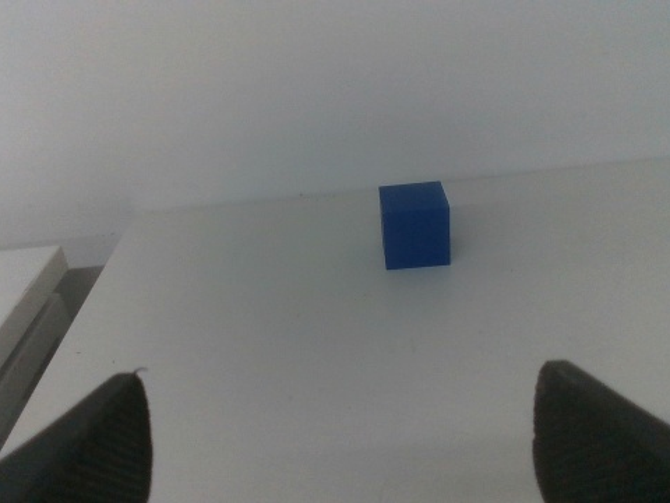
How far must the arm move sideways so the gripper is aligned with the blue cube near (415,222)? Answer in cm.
right 7.0
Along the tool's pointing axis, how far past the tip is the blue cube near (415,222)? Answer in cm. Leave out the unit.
36.2
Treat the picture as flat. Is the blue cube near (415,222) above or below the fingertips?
above
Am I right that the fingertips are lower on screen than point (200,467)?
no
